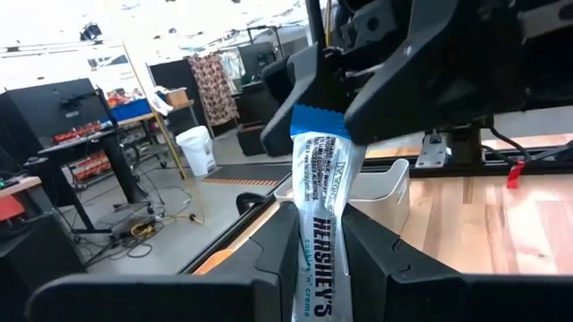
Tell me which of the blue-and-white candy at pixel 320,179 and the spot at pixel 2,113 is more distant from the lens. The spot at pixel 2,113 is deeper.
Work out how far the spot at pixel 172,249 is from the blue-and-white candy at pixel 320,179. The distance is about 2.52 metres.
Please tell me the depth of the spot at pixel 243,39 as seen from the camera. The camera is 4.77 metres from the spot at pixel 243,39.
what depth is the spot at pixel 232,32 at I'd say 4.74 metres.
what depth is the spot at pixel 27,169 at The depth is 2.41 metres.
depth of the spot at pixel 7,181 Around 2.16 metres.
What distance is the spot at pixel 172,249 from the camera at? That's 2.34 metres.
